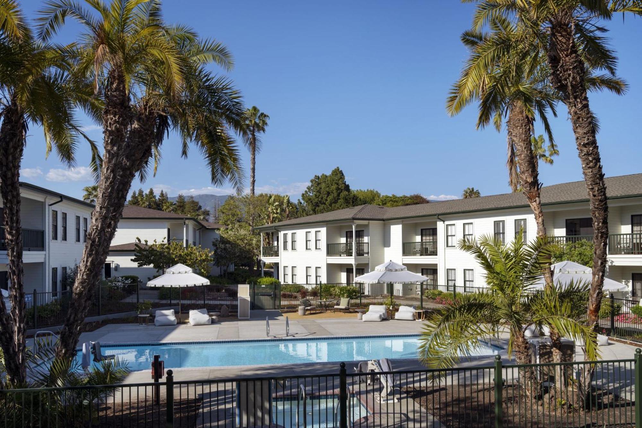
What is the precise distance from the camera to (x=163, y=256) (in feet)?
117

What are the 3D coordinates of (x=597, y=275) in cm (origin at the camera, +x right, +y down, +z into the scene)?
(597, 133, 1141)

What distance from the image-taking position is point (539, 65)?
51.9ft

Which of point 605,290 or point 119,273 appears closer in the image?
point 605,290

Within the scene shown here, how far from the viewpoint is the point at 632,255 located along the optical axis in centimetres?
2597

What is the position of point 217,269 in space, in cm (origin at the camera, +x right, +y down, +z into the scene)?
(-1092, 591, 5591)

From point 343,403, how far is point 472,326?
3251 millimetres

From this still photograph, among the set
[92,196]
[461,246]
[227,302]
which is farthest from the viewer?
[92,196]

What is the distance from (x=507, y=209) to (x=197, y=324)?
19.2 meters

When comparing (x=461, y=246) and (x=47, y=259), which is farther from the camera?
(x=47, y=259)

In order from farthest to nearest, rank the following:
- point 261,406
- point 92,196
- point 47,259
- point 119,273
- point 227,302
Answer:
point 92,196 > point 119,273 > point 227,302 > point 47,259 > point 261,406

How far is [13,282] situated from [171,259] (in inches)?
1019

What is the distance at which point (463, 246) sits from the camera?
38.3 ft

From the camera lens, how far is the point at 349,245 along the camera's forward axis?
4144 cm

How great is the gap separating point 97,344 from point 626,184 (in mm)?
26436

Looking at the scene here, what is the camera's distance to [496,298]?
1082 cm

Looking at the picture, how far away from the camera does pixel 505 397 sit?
11.5 metres

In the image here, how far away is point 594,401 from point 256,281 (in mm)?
34369

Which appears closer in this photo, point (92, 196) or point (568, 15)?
point (568, 15)

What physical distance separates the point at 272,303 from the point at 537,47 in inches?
798

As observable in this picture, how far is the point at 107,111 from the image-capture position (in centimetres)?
1073

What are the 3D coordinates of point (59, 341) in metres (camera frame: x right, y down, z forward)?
(-5.22, 2.55, 10.56)

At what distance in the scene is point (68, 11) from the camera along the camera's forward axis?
11.4 meters
